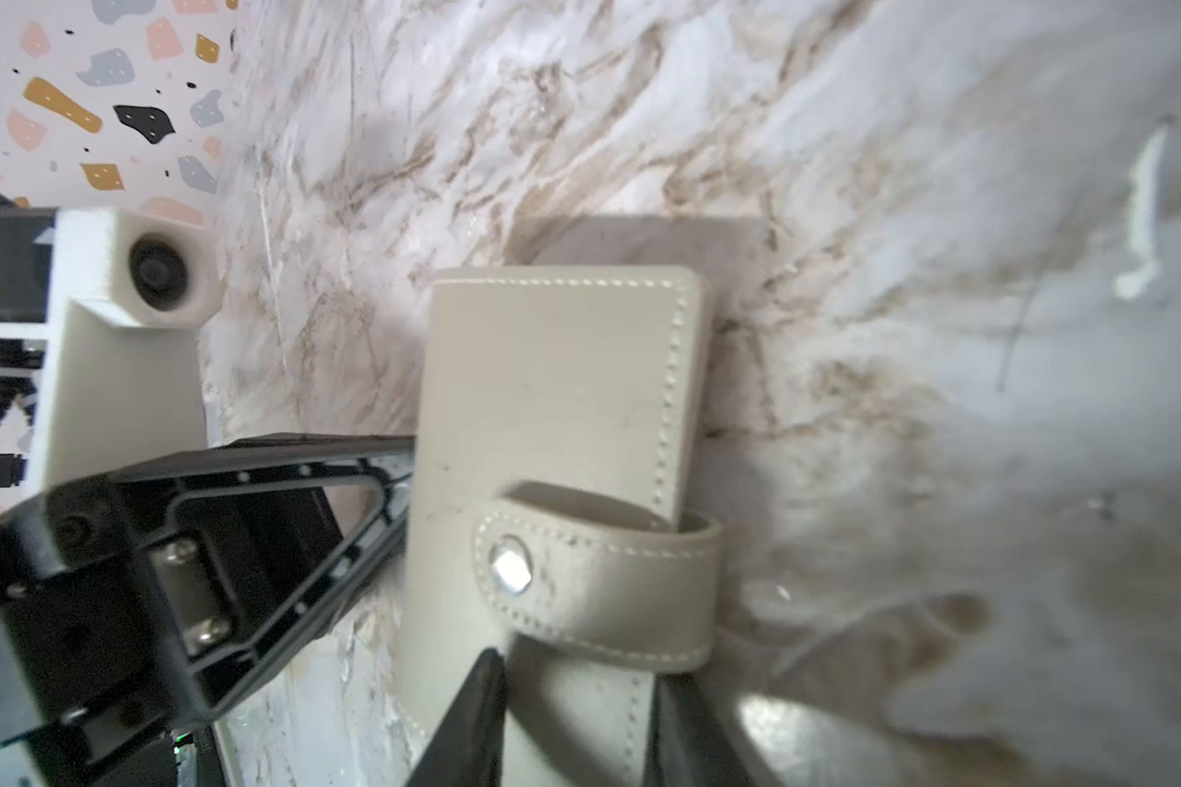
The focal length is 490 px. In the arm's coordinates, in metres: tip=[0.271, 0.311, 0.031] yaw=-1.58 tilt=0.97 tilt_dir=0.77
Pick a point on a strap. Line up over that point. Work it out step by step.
Strap: pixel (604, 590)
Where the gripper would land: (572, 673)
Gap right in the image ≈ 0.019 m
Gap up in the image ≈ 0.019 m
Image right, in the arm's axes = (cos(yaw), sin(yaw)) = (cos(-1.58), sin(-1.58)) = (-0.009, -1.000)
Image up, in the arm's axes = (-sin(yaw), cos(yaw)) = (1.000, -0.009)
Move = gap right × image right + gap up × image up = 0.019 × (-0.009, -1.000) + 0.019 × (1.000, -0.009) = (0.019, -0.019) m
Goal = tip + move = (0.271, 0.311) + (0.019, -0.019) = (0.290, 0.292) m
Length of the move = √(0.019² + (-0.019)²) = 0.027 m
Lined up already (within 0.02 m)? 0.027 ≥ 0.02, so no
